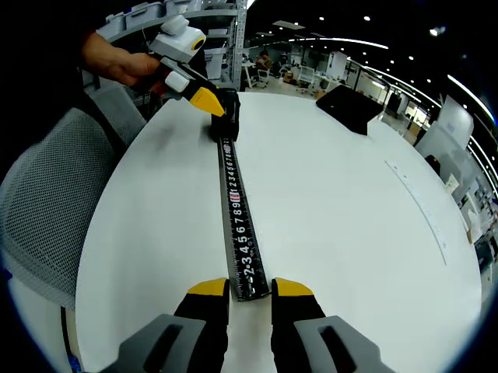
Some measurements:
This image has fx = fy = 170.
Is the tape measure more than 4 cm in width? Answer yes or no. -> no
